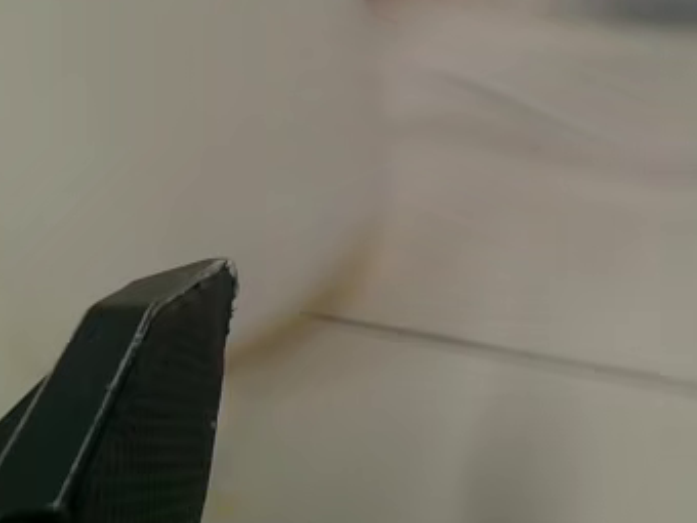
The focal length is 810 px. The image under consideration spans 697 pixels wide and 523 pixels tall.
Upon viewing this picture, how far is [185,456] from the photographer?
8.1cm

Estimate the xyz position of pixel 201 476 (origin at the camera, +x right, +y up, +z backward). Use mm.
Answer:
(-15, -23, -87)

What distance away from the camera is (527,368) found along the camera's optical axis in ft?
0.770

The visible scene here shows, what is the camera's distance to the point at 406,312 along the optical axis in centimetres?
25.6

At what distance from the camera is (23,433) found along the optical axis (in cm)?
6.6

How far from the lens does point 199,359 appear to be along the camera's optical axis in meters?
0.088

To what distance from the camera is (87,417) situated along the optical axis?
66 millimetres

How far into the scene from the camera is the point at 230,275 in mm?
102

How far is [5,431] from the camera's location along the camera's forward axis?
0.219 ft

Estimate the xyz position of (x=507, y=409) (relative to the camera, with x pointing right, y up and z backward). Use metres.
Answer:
(0.044, -0.041, -0.224)

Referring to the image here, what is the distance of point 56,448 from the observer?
6.3 centimetres
